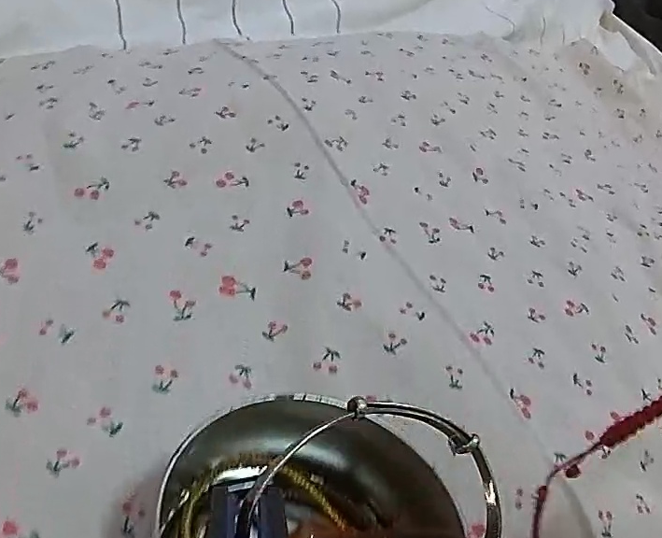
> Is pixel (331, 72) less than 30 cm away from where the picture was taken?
no
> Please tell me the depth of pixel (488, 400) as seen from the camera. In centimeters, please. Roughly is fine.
Estimated at 26 cm.
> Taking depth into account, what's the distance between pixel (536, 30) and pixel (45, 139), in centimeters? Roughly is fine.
Around 64 cm, point to point.
